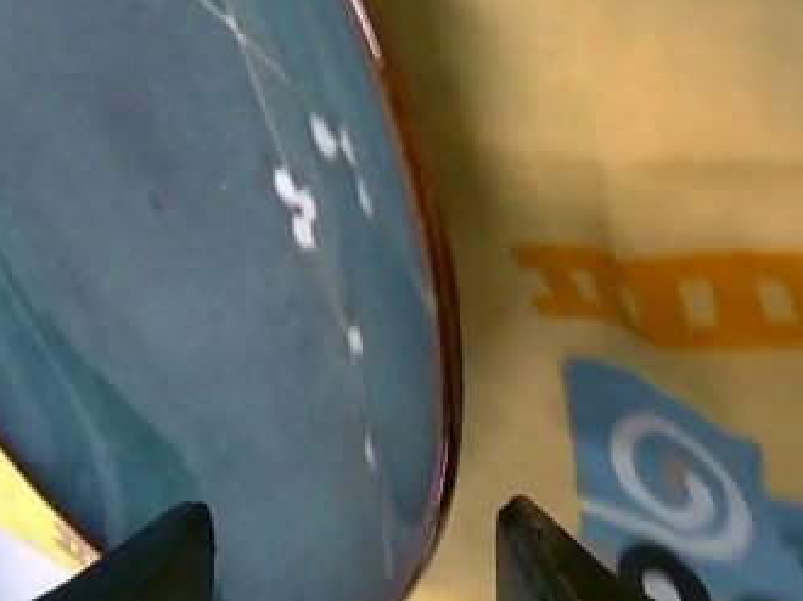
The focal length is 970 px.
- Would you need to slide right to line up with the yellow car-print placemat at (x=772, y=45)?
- Yes.
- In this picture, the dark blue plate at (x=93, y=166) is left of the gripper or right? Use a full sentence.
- The lateral correction needed for the dark blue plate at (x=93, y=166) is to the left.
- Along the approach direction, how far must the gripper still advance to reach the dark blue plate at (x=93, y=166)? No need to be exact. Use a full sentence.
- The remaining forward travel before the fingers are even with the dark blue plate at (x=93, y=166) is 4 inches.
